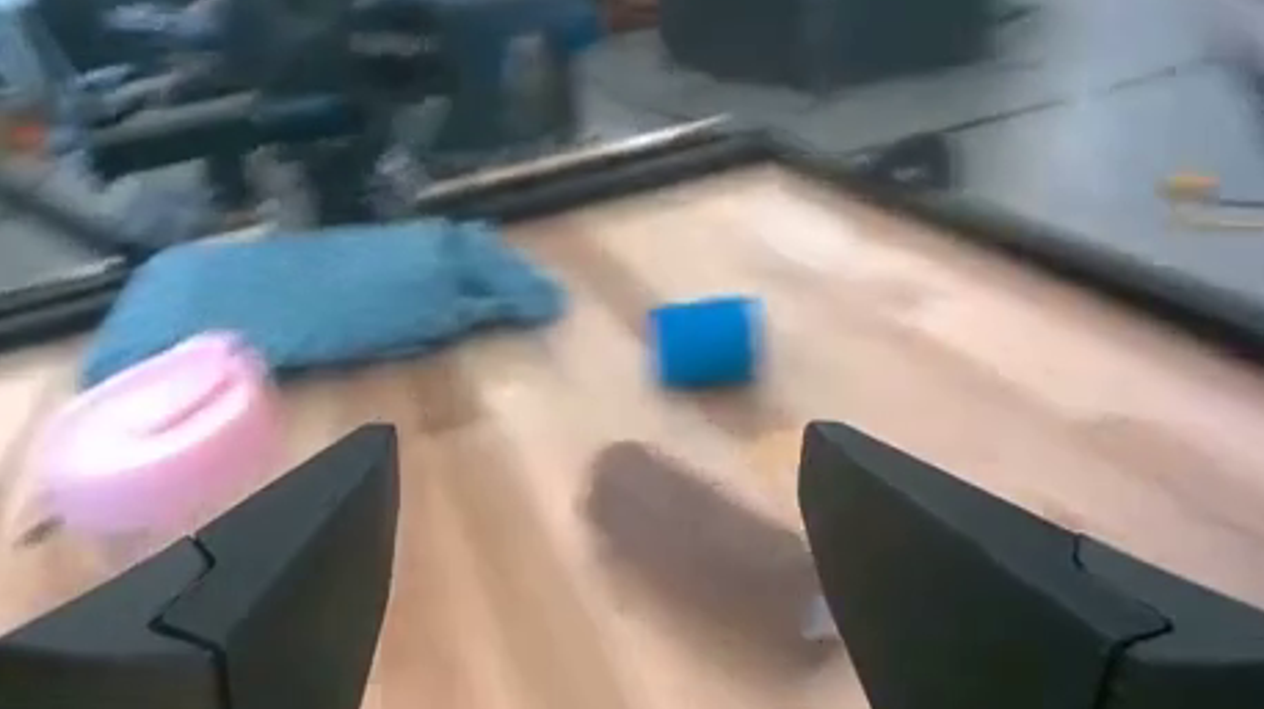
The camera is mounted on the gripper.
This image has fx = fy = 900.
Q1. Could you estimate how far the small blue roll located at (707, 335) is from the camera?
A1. Approximately 45.1 cm.

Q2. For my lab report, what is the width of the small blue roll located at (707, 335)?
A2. Approximately 5.3 cm.

